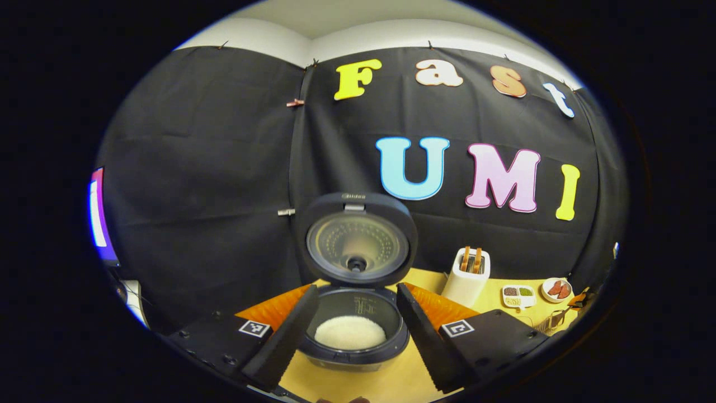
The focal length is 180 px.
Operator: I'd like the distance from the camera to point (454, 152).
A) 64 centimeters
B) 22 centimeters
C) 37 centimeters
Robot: A
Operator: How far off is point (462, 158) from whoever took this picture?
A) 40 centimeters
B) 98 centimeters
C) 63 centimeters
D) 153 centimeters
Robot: C
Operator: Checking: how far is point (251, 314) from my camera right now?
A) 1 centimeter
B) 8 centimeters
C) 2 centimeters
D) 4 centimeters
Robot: B
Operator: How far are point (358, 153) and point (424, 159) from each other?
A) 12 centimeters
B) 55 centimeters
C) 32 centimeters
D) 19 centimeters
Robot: C
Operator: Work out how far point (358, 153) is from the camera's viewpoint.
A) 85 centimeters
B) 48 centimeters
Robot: A
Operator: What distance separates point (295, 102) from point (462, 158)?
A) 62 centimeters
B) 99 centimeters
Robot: B
